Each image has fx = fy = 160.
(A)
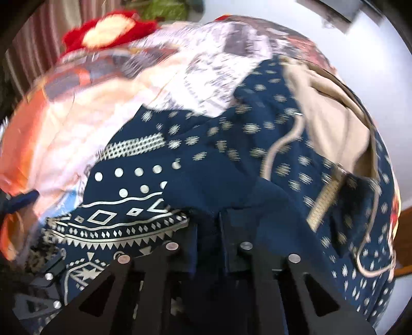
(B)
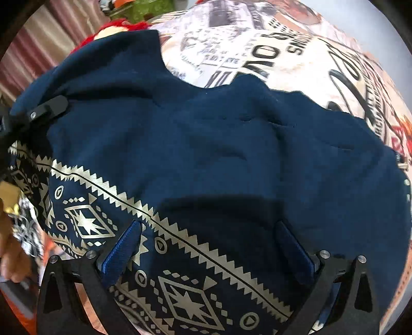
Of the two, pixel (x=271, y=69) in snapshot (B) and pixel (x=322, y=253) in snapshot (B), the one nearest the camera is pixel (x=322, y=253) in snapshot (B).
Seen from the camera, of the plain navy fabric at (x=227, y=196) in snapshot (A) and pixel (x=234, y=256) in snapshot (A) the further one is the plain navy fabric at (x=227, y=196) in snapshot (A).
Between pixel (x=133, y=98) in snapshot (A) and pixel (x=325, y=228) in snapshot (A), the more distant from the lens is pixel (x=133, y=98) in snapshot (A).
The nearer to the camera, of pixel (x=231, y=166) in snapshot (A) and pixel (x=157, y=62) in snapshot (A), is pixel (x=231, y=166) in snapshot (A).
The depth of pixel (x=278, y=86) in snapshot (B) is fifteen centimetres.
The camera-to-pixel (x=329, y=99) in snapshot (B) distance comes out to thirteen centimetres.
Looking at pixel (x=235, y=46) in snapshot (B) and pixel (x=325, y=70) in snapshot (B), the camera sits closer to pixel (x=325, y=70) in snapshot (B).
